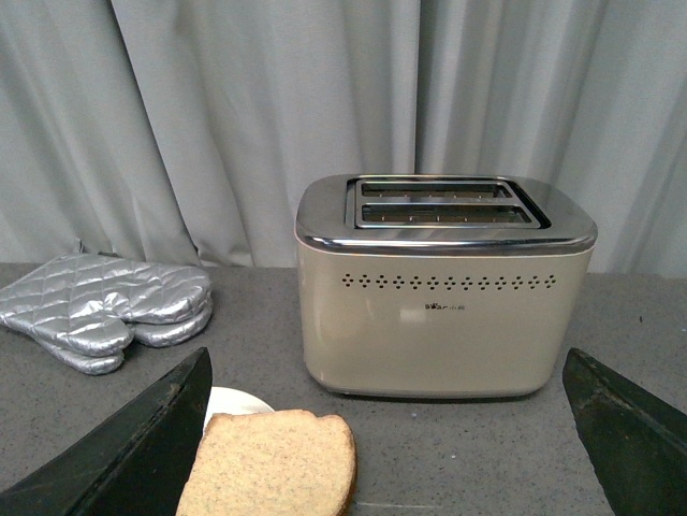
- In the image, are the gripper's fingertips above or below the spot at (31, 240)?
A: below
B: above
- A: below
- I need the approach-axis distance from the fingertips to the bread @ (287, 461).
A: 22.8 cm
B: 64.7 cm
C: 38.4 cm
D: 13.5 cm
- D: 13.5 cm
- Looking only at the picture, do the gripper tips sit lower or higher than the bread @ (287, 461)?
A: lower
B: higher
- B: higher
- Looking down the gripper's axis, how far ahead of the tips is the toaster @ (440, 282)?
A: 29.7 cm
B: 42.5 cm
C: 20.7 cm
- C: 20.7 cm
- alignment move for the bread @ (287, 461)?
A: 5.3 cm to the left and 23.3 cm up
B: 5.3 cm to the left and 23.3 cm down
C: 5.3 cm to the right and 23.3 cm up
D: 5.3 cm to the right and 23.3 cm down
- B: 5.3 cm to the left and 23.3 cm down
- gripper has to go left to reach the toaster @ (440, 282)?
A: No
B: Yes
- A: No
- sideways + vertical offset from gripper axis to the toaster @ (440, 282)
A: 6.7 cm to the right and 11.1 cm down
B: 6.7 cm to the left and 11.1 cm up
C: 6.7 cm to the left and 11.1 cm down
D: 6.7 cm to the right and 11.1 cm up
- A: 6.7 cm to the right and 11.1 cm down
